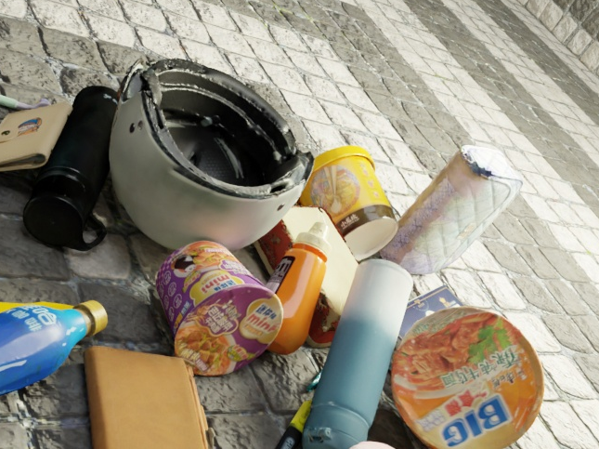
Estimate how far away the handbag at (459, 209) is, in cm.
116.6
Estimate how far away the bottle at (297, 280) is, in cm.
90.7
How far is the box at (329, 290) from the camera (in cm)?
98.5
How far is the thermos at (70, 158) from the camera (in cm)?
93.4
